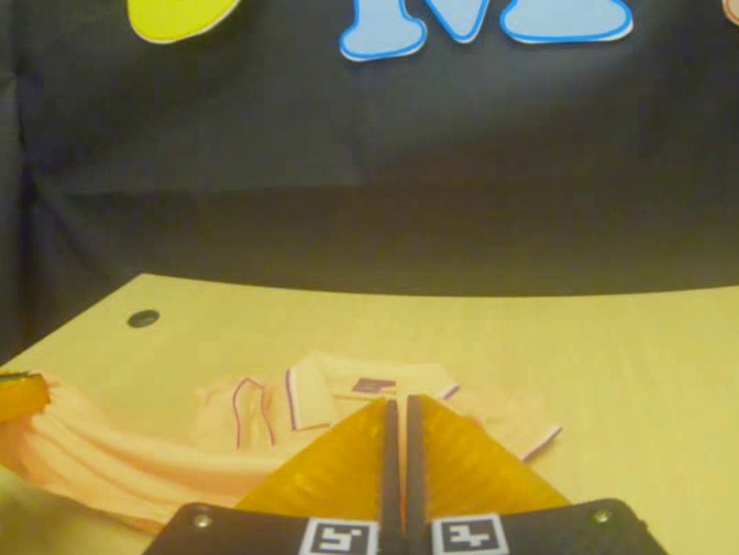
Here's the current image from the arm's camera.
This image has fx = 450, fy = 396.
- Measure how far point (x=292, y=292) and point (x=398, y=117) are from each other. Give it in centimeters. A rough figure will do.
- The distance is about 33 centimeters.
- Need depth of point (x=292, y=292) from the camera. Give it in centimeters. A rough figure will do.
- Approximately 66 centimeters.
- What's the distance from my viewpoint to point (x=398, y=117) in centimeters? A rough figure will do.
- It's 49 centimeters away.
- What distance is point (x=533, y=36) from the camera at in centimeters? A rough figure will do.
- Roughly 39 centimeters from the viewpoint.
